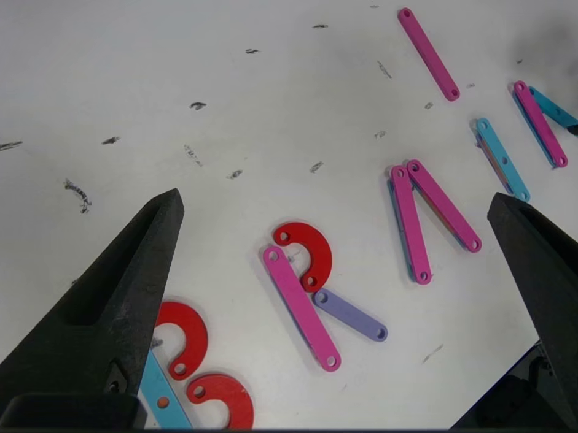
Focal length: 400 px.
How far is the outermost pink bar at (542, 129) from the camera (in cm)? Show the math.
Actual size ≈ 13.0 cm
Endpoints: (516, 81), (563, 167)
Apparent size = √((563 − 516)² + (167 − 81)²) = 98 px
Depth = focal length × actual size ÷ apparent size = 400 × 13.0 ÷ 98 = 53.1 cm
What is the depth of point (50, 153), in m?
0.335
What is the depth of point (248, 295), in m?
0.367
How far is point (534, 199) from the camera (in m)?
0.510
